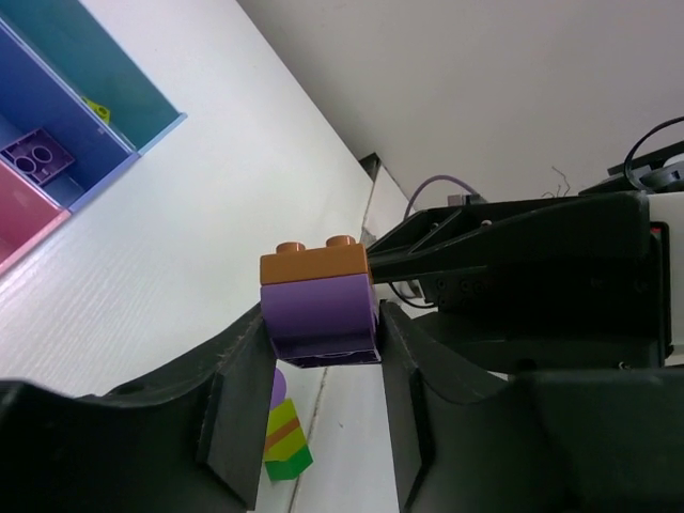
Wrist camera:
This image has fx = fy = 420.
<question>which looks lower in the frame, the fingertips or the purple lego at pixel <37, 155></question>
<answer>the fingertips</answer>
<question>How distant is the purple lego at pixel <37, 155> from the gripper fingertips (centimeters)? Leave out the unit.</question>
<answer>29.0</answer>
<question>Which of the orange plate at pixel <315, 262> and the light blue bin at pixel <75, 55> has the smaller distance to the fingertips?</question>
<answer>orange plate</answer>
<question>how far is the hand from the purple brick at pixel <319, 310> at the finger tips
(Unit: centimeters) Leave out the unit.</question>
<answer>2.6</answer>
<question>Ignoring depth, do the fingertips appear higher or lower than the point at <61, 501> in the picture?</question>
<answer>higher</answer>
